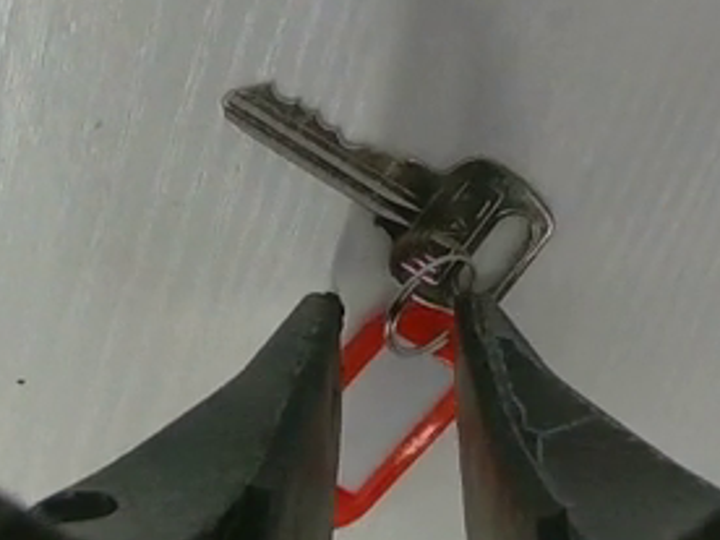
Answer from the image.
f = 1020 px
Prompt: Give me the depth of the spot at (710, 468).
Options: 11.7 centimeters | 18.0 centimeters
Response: 18.0 centimeters

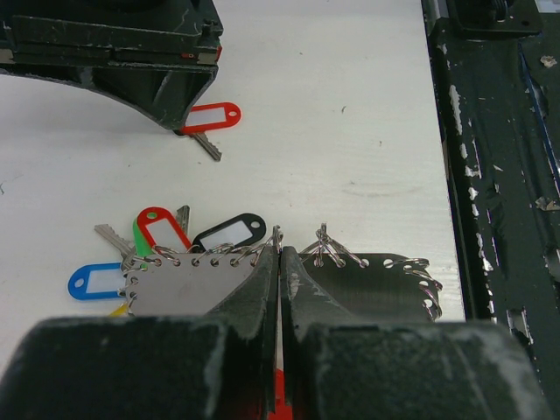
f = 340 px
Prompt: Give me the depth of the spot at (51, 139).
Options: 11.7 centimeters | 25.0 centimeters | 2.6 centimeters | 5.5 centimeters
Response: 25.0 centimeters

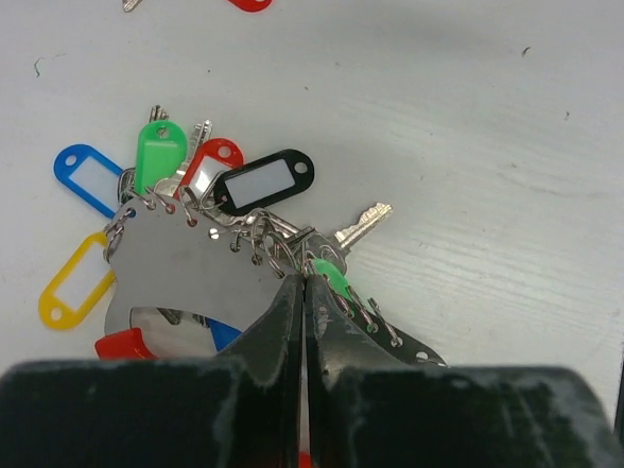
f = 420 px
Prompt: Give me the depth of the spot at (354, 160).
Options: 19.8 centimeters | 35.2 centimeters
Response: 19.8 centimeters

